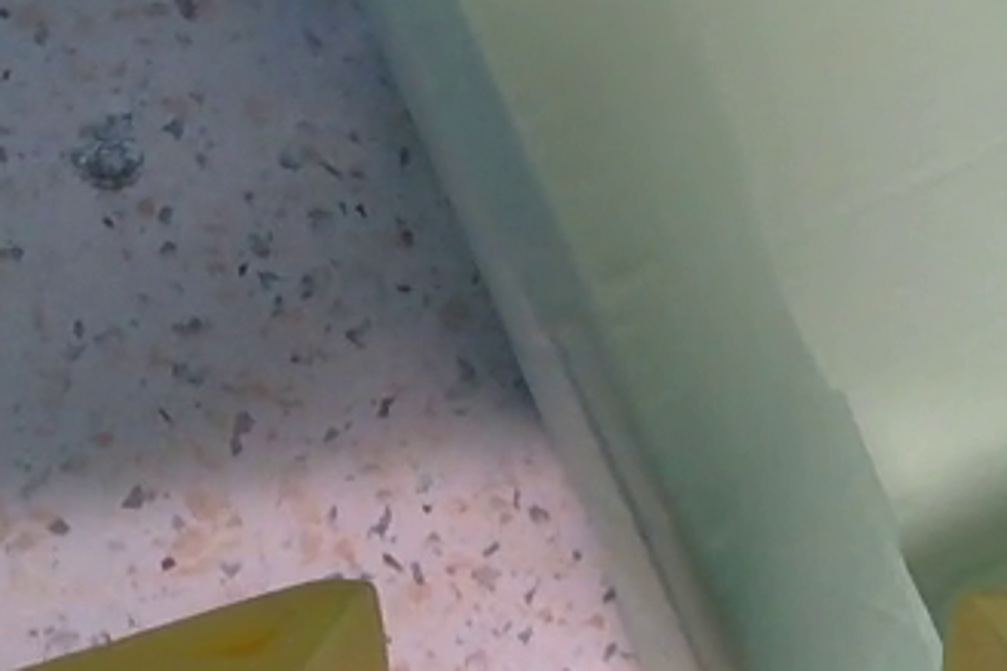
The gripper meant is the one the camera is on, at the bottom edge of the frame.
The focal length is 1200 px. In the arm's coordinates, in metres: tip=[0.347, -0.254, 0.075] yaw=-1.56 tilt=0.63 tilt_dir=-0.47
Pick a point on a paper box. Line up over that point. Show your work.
Paper box: at (883, 105)
Going straight down, the gripper lands at: (511, 516)
Offset right in the image ≈ 0.053 m
Offset up in the image ≈ 0.055 m
Image right, in the arm's axes = (cos(yaw), sin(yaw)) = (cos(-1.56), sin(-1.56)) = (0.011, -1.000)
Image up, in the arm's axes = (-sin(yaw), cos(yaw)) = (1.000, 0.011)
Move = offset right · image right + offset up · image up = 0.053 · (0.011, -1.000) + 0.055 · (1.000, 0.011) = (0.056, -0.052) m
Goal = tip + move = (0.347, -0.254) + (0.056, -0.052) = (0.403, -0.306) m
Length of the move = √(0.056² + (-0.052)²) = 0.076 m
Lined up before the move (within 0.02 m)? 0.076 ≥ 0.02, so no
